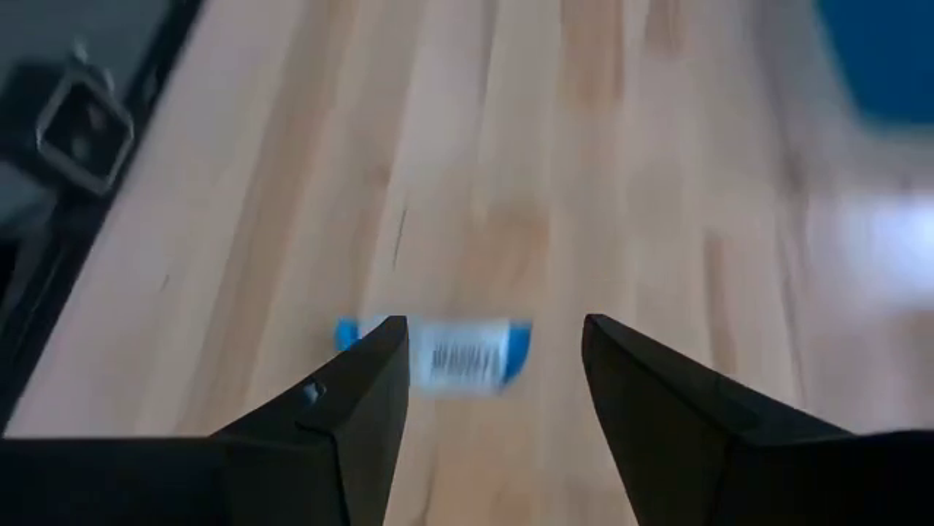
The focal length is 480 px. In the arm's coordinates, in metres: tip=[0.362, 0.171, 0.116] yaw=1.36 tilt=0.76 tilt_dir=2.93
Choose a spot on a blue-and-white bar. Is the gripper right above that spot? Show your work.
Blue-and-white bar: pixel (437, 352)
Going straight down, the gripper lands at: (488, 404)
Gap right in the picture ≈ -0.024 m
Gap up in the picture ≈ 0.020 m
Picture right, in the arm's axes = (cos(yaw), sin(yaw)) = (cos(1.36), sin(1.36)) = (0.209, 0.978)
Picture up, in the arm's axes = (-sin(yaw), cos(yaw)) = (-0.978, 0.209)
Move = gap right × picture right + gap up × picture up = -0.024 × (0.209, 0.978) + 0.020 × (-0.978, 0.209) = (-0.025, -0.019) m
New position = tip + move = (0.362, 0.171) + (-0.025, -0.019) = (0.337, 0.152) m
Distance to move = √((-0.025)² + (-0.019)²) = 0.031 m
Lined up (within 0.02 m)? 0.031 ≥ 0.02, so no
